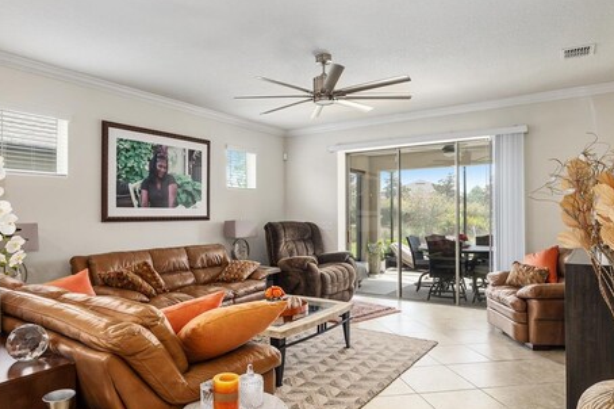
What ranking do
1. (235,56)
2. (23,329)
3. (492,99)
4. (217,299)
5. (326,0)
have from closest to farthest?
1. (23,329)
2. (217,299)
3. (326,0)
4. (235,56)
5. (492,99)

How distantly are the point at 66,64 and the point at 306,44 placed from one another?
234 cm

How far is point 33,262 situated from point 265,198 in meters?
3.69

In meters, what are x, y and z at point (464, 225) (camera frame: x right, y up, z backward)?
(2.19, -0.30, -6.01)

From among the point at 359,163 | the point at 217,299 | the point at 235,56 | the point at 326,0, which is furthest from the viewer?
the point at 359,163

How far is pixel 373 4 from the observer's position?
9.80ft

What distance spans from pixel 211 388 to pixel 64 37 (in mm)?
3199

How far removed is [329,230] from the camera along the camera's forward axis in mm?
6913

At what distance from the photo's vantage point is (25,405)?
1410 millimetres

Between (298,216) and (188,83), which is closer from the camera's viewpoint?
(188,83)

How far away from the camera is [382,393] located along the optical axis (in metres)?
3.07

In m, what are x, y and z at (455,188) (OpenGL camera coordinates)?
(2.08, 0.21, -6.09)

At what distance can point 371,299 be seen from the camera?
6435 mm

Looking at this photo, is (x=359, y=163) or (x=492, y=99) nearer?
(x=492, y=99)

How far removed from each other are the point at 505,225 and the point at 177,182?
13.9 ft

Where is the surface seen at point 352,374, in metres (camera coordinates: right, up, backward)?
(0.36, -1.37, -3.36)

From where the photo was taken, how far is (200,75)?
4352mm

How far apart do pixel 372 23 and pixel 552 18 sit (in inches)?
52.5

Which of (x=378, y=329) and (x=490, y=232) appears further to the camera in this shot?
(x=490, y=232)

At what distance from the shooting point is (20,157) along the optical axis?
382 centimetres

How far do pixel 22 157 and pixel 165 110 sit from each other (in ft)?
6.10

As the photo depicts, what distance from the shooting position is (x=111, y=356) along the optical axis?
1.47m

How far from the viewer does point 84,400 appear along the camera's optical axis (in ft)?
5.26
